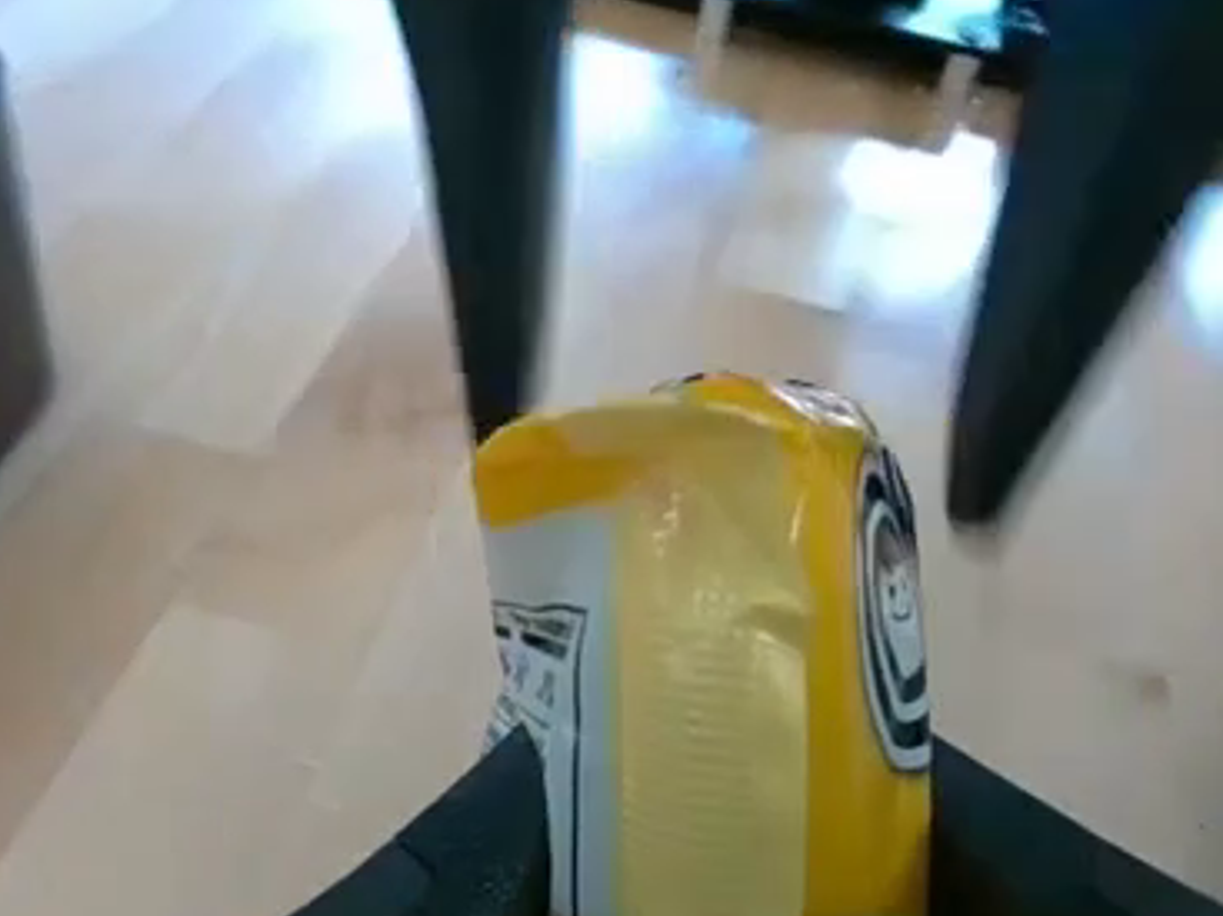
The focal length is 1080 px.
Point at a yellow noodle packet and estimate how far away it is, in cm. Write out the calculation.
Position in the image: (738, 714)
Edge pixels: (544, 788), (928, 747)
Size in the image = sqrt((928 - 544)^2 + (788 - 747)^2) = 386 px
True size ≈ 2.9 cm
Depth = focal length * true size / size in the image = 1080 * 2.9 / 386 = 8.1 cm
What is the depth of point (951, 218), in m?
0.394
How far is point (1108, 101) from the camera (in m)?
0.108
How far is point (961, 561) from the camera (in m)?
0.285
